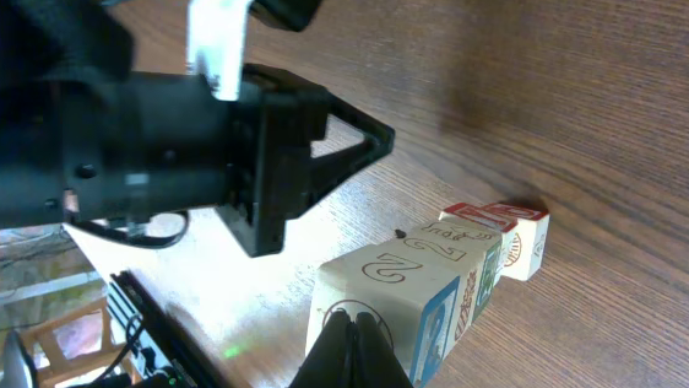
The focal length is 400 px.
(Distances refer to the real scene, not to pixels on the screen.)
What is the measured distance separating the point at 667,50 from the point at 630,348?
0.459ft

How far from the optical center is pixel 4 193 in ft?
0.397

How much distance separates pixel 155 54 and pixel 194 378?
0.358 meters

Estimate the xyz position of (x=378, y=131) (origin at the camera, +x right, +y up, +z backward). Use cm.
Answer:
(1.8, 3.4, -21.6)

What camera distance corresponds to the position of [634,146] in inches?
7.09

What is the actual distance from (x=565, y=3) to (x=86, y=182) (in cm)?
22.1

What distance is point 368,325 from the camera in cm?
8.3

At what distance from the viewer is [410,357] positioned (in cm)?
9.4

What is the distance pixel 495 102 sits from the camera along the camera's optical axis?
21.7 centimetres

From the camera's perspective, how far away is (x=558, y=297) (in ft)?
0.686

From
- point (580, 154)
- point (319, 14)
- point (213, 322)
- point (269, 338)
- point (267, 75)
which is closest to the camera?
point (267, 75)

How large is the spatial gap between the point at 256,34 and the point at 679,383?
13.86 inches

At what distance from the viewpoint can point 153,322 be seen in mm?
490

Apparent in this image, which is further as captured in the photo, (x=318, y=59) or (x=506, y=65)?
(x=318, y=59)

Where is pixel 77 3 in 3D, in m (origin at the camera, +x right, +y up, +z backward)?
(-0.071, 0.051, -0.105)

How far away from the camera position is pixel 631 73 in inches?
6.97

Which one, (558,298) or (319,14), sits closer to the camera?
(558,298)

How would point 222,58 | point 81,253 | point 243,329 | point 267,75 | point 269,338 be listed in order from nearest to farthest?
point 222,58, point 267,75, point 269,338, point 243,329, point 81,253

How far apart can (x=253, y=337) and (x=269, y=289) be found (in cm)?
6.0

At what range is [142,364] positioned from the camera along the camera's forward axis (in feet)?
1.549

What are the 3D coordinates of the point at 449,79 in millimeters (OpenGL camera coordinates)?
(62, 68, -232)

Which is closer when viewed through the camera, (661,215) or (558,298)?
(661,215)

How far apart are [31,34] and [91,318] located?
7.029 feet
